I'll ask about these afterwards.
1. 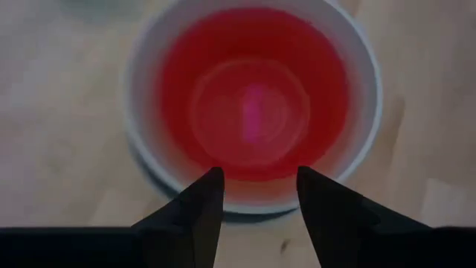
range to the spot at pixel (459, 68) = 29.1cm
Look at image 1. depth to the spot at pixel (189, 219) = 6.2cm
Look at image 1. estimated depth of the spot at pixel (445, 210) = 25.1cm
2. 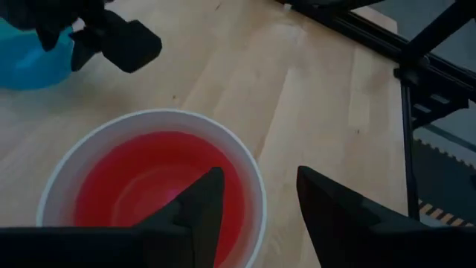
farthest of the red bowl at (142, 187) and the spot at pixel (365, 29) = The spot at pixel (365, 29)
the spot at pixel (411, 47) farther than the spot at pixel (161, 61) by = 16.7cm
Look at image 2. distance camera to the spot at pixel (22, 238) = 3.5cm
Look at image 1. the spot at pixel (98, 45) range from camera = 26.4cm
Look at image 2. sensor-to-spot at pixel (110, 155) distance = 19.6cm
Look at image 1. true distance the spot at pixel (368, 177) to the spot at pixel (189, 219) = 24.3cm
